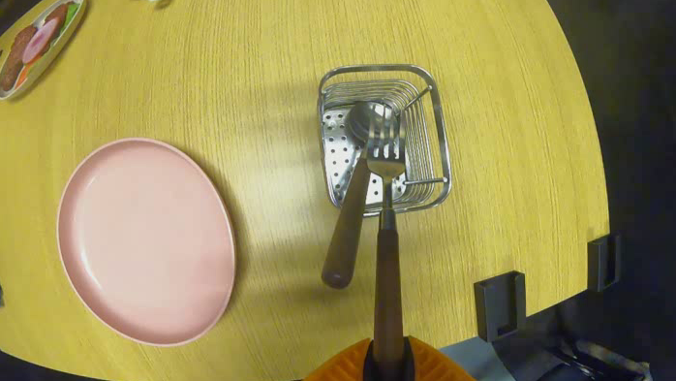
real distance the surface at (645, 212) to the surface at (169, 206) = 30.0 inches.
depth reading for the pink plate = 10.1 inches.
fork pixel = (386, 245)
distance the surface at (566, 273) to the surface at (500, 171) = 6.9 inches.
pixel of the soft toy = No soft toy in this image.
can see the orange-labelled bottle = False.
